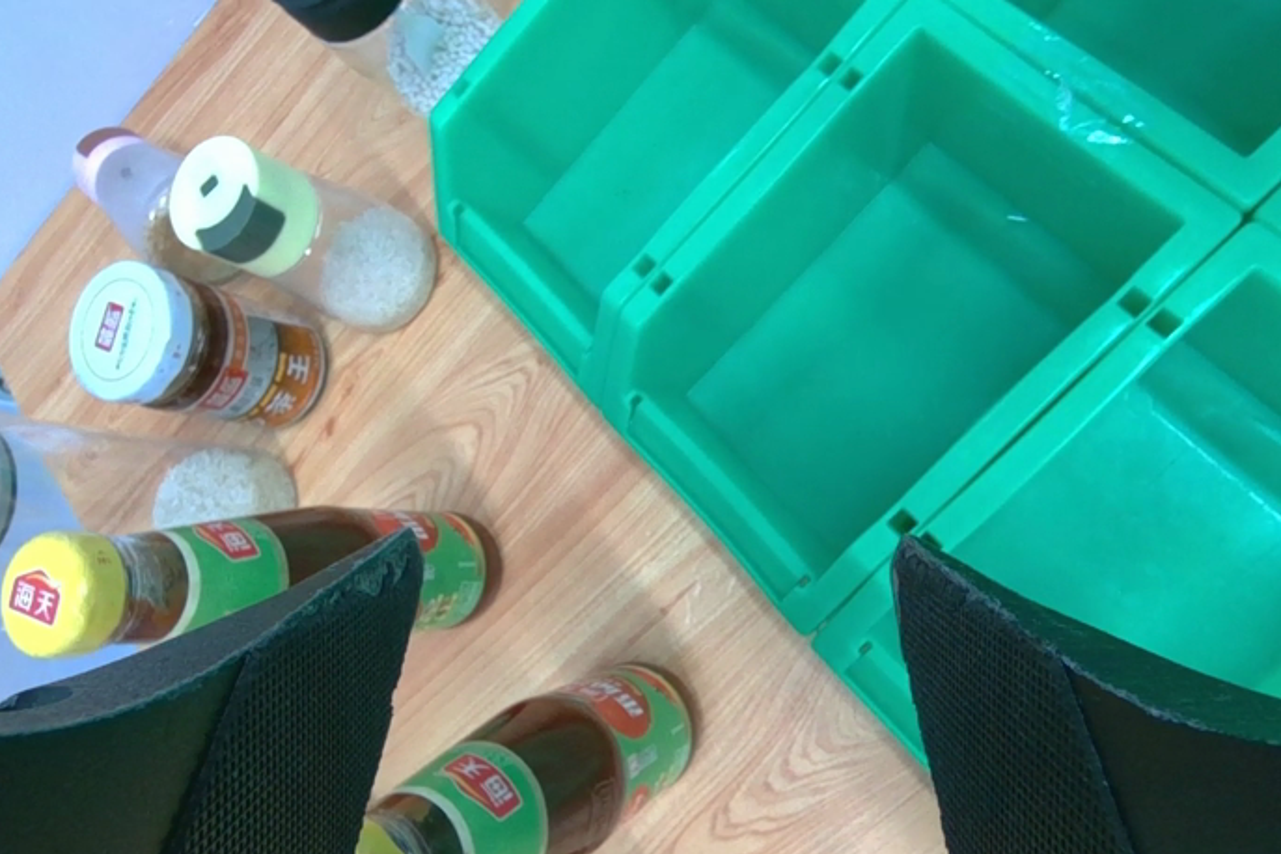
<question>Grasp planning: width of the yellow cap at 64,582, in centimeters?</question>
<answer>3.2 cm</answer>
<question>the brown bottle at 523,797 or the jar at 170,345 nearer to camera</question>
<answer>the brown bottle</answer>
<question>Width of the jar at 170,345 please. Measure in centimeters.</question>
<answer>5.6 cm</answer>
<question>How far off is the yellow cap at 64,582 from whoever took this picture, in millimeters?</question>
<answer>202 mm</answer>
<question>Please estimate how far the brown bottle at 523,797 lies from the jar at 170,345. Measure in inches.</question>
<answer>9.8 in</answer>
